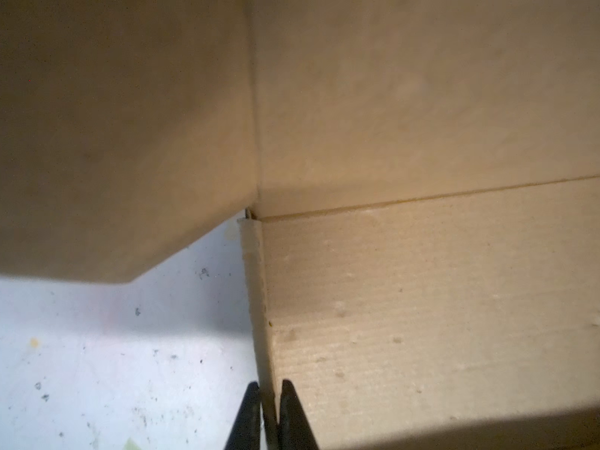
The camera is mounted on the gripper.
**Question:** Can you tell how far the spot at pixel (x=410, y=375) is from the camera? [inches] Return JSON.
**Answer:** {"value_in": 5.1}

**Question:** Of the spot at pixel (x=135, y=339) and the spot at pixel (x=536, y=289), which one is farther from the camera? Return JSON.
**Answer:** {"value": "spot at pixel (x=536, y=289)"}

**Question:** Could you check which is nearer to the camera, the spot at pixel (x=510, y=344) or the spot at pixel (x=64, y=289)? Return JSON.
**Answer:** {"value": "spot at pixel (x=64, y=289)"}

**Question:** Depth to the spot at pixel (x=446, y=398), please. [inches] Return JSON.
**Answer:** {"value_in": 5.3}

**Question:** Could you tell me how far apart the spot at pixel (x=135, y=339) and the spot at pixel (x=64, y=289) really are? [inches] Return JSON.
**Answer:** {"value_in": 1.6}

